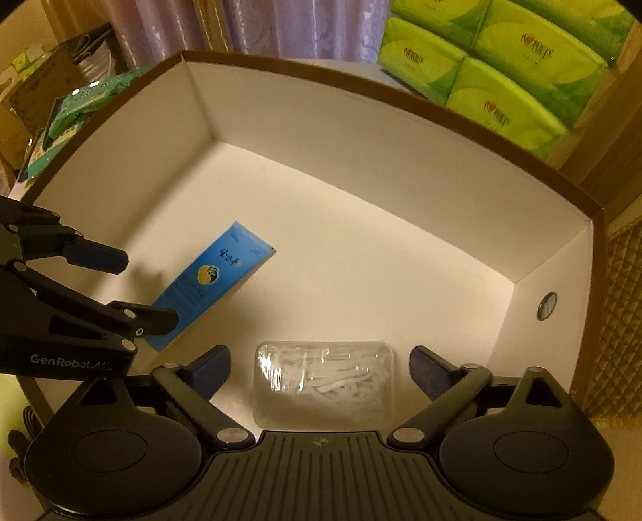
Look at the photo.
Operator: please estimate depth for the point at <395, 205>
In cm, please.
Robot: ~22.7 cm
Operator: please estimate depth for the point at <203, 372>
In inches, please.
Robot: ~4.0 in
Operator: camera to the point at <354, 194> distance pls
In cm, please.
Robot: ~24.6 cm
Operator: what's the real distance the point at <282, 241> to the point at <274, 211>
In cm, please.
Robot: ~3.1 cm
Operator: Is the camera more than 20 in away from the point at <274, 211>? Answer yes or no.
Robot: no
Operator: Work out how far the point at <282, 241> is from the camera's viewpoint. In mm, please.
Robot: ~234 mm
